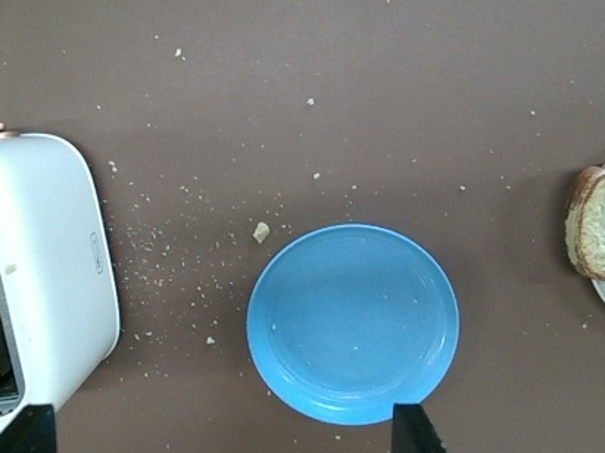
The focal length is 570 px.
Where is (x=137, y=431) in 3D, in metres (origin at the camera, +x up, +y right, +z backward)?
(-0.213, -0.171, -0.588)

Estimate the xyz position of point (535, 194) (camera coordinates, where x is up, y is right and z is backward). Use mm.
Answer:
(30, 216, -546)

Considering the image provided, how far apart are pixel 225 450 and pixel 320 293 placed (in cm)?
19.7

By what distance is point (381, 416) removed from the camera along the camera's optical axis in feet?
1.836

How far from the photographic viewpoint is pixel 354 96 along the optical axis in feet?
1.723

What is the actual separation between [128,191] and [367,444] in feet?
1.144

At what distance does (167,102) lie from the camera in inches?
20.62

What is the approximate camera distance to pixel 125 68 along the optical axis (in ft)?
1.696

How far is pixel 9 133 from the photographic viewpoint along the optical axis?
1.682ft

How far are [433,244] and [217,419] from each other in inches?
11.02

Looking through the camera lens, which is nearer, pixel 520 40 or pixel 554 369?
pixel 520 40

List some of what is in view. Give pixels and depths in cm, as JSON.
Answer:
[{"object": "white toaster", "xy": [43, 224], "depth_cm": 41.3}]

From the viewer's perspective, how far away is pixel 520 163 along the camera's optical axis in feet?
1.771

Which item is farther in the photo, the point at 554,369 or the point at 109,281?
the point at 554,369

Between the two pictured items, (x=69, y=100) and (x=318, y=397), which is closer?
(x=69, y=100)

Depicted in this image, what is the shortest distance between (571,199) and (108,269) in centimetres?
44.0

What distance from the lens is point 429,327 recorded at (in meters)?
0.556

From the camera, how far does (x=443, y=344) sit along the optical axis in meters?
0.552
